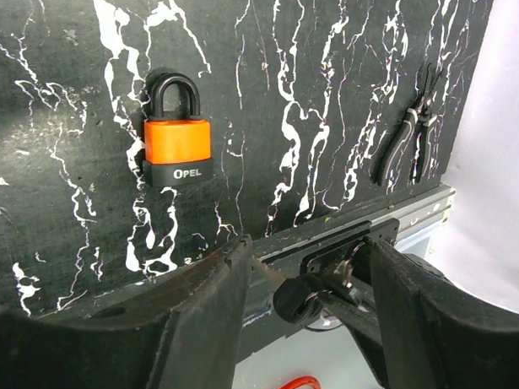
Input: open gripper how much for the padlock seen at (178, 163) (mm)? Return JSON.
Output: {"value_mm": 42}
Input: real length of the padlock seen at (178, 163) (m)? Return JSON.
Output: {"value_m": 0.071}
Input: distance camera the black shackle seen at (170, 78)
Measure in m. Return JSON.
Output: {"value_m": 0.228}
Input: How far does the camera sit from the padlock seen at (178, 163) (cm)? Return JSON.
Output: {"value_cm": 24.1}
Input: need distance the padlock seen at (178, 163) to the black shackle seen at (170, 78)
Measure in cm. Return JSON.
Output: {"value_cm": 5.3}
